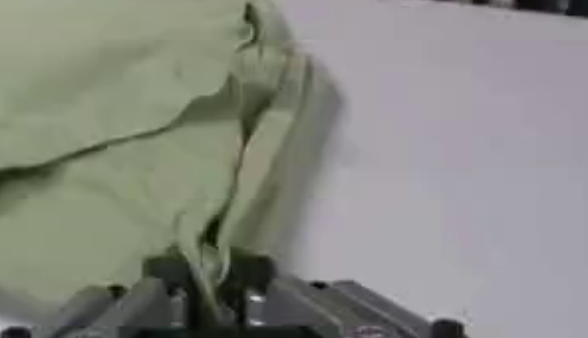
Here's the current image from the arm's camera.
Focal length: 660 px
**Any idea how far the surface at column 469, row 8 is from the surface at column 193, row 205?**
Around 322 millimeters.

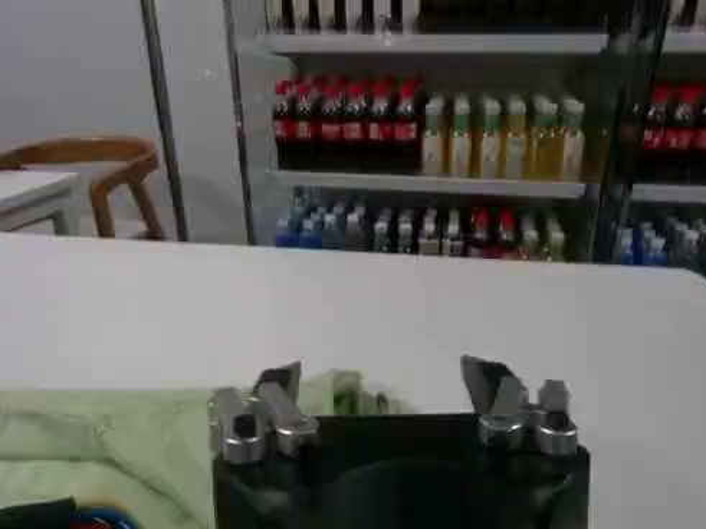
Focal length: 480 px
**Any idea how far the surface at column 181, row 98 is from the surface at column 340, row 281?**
Around 1728 millimeters.

